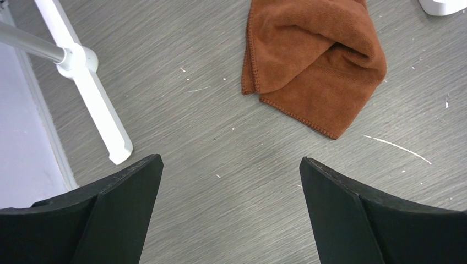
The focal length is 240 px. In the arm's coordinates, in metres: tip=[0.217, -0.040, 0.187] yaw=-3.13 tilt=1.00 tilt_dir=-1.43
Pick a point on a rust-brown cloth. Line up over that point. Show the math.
Rust-brown cloth: at (315, 62)
Spot straight below the gripper: (259, 161)
Error right in the picture: about 0.074 m
Error up in the picture: about 0.120 m
Picture right, in the arm's axes = (cos(yaw), sin(yaw)) = (cos(-3.13), sin(-3.13)) = (-1.000, -0.012)
Picture up, in the arm's axes = (-sin(yaw), cos(yaw)) = (0.012, -1.000)
Move = error right * picture right + error up * picture up = 0.074 * (-1.000, -0.012) + 0.120 * (0.012, -1.000) = (-0.073, -0.121) m
Target = tip + move = (0.217, -0.040) + (-0.073, -0.121) = (0.144, -0.161) m
Distance to move = sqrt((-0.073)^2 + (-0.121)^2) = 0.141 m
Lined up already (within 0.02 m)? 0.141 >= 0.02, so no
